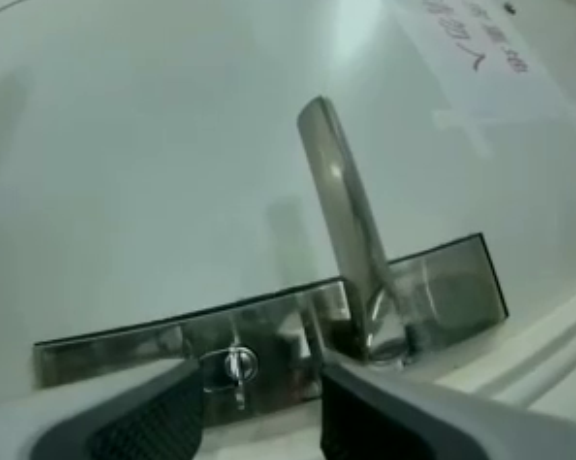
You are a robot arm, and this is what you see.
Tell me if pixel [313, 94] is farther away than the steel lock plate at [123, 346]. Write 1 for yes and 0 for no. 1
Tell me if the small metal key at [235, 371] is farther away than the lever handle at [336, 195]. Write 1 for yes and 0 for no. 1
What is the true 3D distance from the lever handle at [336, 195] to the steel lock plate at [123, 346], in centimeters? 15.0cm
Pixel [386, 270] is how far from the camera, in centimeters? 12.6cm
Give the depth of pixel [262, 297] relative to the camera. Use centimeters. 17.6cm
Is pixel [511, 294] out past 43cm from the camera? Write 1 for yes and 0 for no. 0
